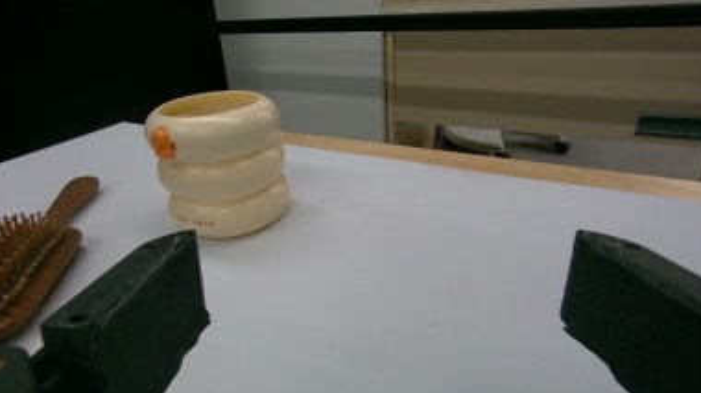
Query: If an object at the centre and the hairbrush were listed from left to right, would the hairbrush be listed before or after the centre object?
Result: Before
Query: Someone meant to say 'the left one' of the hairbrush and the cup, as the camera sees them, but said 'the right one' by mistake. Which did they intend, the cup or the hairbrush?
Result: The hairbrush
